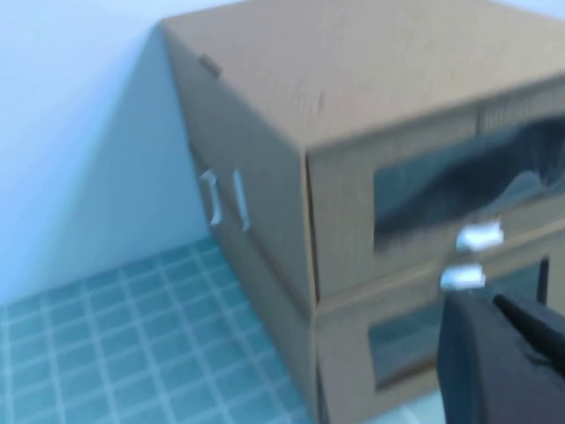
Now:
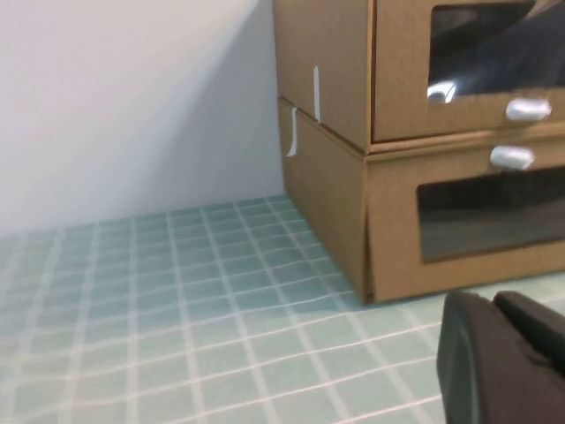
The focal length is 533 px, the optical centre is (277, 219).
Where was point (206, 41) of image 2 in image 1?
[94, 95]
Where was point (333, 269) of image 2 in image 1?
[279, 370]
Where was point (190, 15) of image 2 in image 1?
[69, 69]
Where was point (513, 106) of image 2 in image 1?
[463, 237]
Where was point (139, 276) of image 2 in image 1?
[66, 407]
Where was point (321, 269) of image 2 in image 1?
[267, 372]
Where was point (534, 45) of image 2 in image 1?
[485, 172]
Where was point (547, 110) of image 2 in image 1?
[498, 235]
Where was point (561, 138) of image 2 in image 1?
[510, 249]
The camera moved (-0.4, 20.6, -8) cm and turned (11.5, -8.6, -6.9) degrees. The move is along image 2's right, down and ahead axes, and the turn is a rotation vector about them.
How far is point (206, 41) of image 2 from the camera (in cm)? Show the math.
In image 1: (94, 95)
Lens distortion: small
With the camera's turn undone = (94, 95) rotated by (-11.5, 8.6, 6.9) degrees = (192, 192)
Disparity in y = 192 − 41 = 151 px
Pixels from centre = 192 − 219 = -27 px
Depth = (focal length × move down − pixels from centre × move ahead) ÷ disparity = (533 × 20.6 − (-27) × (-8)) ÷ 151 = (10979.8 − 216) ÷ 151 = 10763.8 ÷ 151 = 71.3 cm
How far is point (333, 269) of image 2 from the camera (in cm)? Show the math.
In image 1: (279, 370)
Lens distortion: small
With the camera's turn undone = (279, 370) rotated by (-11.5, 8.6, 6.9) degrees = (336, 501)
Disparity in y = 501 − 269 = 232 px
Pixels from centre = 501 − 219 = 282 px
Depth = (focal length × move down − pixels from centre × move ahead) ÷ disparity = (533 × 20.6 − 282 × (-8)) ÷ 232 = (10979.8 − (-2256)) ÷ 232 = 13235.8 ÷ 232 = 57.1 cm
